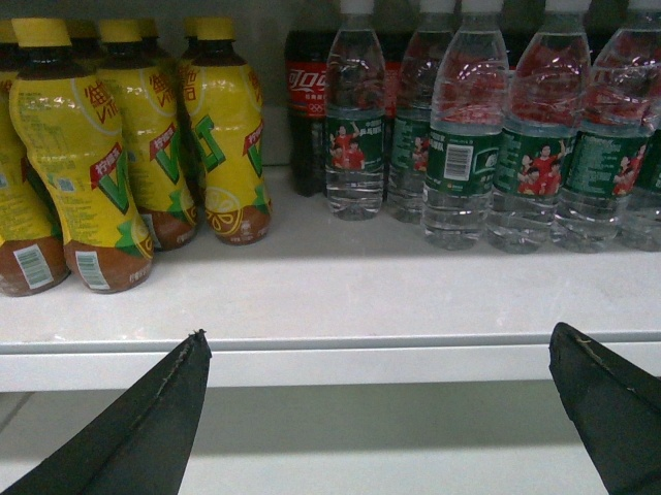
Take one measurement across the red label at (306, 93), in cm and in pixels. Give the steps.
Physical size: about 5.1 cm
Edge pixels: (306, 63), (306, 113)
Size in the image = 113 - 63 = 50 px
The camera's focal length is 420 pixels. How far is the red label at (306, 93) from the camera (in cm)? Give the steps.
Depth = focal length * physical size / size in the image = 420 * 5.1 / 50 = 42.8 cm
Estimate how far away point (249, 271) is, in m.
0.377
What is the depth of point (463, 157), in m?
0.356
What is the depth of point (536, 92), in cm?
33.1
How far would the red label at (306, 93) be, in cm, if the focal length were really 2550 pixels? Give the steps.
Depth = focal length * physical size / size in the image = 2550 * 5.1 / 50 = 260.1 cm
